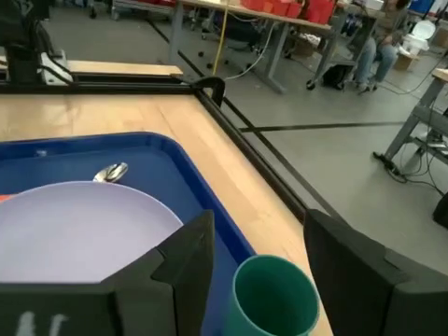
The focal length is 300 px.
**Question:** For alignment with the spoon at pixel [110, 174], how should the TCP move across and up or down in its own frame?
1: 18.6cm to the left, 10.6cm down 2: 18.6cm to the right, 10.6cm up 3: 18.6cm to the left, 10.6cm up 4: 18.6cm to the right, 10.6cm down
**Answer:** 1: 18.6cm to the left, 10.6cm down

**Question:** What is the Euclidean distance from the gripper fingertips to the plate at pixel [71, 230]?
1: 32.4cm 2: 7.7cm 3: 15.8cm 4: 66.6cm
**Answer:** 1: 32.4cm

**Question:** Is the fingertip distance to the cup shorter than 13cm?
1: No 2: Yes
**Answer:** 1: No

